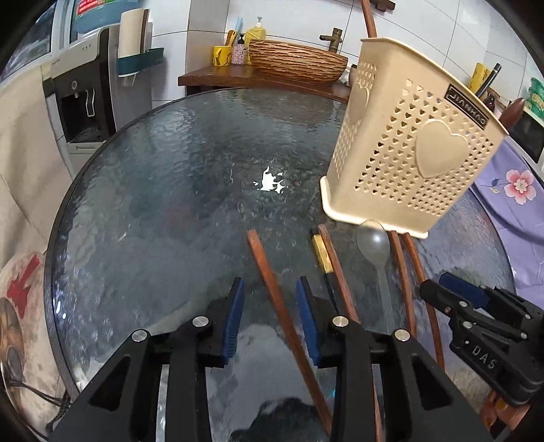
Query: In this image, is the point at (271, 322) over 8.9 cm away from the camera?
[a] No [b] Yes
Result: b
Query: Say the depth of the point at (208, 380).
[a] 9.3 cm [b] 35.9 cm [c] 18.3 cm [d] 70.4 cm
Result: a
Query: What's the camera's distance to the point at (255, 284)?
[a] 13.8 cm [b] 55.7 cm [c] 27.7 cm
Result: a
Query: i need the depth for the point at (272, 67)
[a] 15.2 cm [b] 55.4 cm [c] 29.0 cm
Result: b
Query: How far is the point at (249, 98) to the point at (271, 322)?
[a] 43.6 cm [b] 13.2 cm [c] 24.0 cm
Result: a
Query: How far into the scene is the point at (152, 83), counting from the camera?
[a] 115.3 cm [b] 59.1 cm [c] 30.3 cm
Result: b
